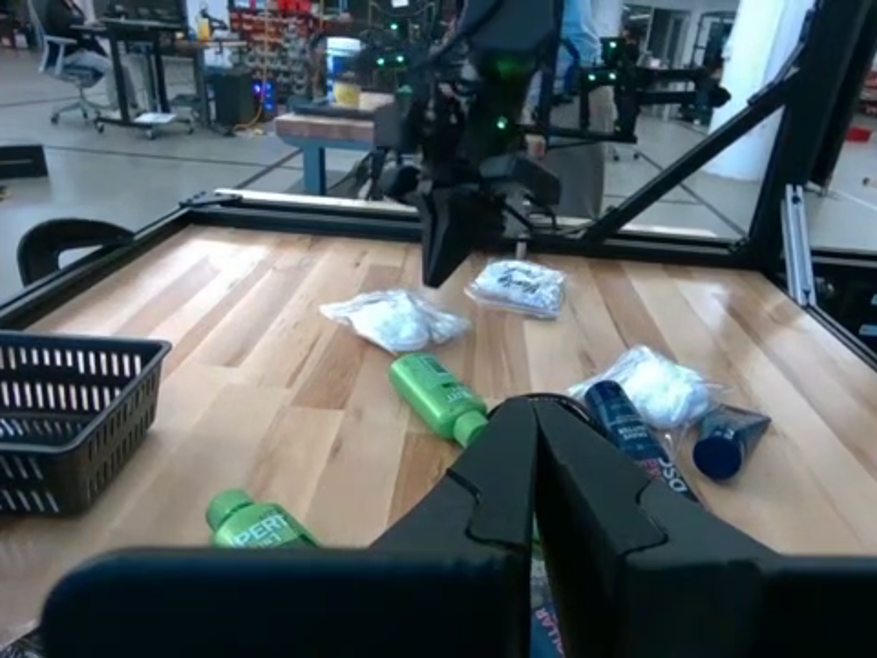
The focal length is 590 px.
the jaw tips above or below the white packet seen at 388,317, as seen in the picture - Below.
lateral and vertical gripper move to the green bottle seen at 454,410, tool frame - 0.02m left, then 0.12m down.
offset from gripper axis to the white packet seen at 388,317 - 0.08m left, then 0.10m down.
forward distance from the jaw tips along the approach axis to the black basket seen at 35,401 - 0.24m.
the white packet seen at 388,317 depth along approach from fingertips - 0.38m.
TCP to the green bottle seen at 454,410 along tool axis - 0.24m.
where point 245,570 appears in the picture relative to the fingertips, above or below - Below.
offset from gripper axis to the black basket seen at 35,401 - 0.29m left, then 0.11m down.
